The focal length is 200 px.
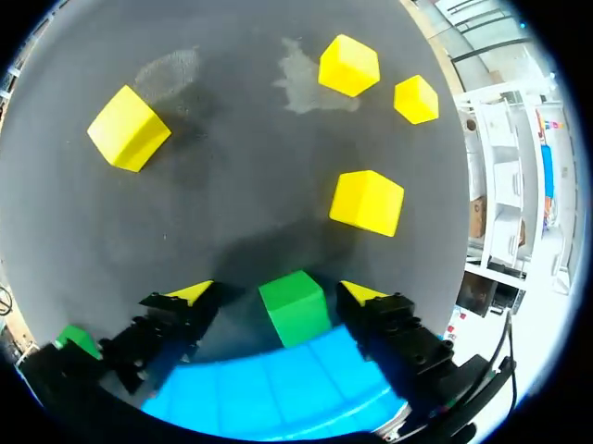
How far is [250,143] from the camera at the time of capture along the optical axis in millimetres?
101

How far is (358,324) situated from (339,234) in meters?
0.058

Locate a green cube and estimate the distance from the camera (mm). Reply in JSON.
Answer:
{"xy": [295, 308], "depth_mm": 84}

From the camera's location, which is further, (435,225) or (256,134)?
(435,225)

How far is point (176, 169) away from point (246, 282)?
0.075 metres

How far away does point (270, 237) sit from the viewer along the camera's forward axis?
0.109 m

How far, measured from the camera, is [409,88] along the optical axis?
0.111m

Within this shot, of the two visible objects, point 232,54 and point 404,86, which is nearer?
point 232,54

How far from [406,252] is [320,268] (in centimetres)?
8.3

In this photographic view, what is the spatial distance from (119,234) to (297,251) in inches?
4.33

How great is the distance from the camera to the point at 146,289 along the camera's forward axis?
0.304ft

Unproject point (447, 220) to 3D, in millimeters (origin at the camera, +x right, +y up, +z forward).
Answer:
(175, -4, 157)

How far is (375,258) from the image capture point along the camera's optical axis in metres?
0.131

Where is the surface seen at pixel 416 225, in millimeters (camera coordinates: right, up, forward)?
(112, -8, 141)

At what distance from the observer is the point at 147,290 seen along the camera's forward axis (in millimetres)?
93

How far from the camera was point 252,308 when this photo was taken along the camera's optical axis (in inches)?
4.37

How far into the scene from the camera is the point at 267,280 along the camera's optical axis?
0.112m

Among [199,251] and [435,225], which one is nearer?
[199,251]
